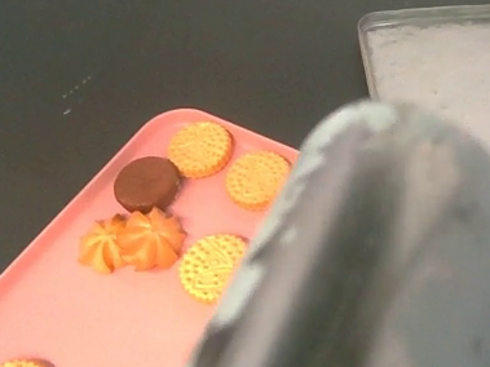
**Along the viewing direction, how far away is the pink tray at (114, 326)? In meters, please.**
About 0.340 meters.

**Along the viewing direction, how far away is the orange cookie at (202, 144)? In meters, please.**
About 0.418 meters.

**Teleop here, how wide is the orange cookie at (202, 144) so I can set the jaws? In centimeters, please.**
About 4.5 centimeters.

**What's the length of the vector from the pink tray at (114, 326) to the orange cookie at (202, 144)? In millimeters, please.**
About 138 millimeters.

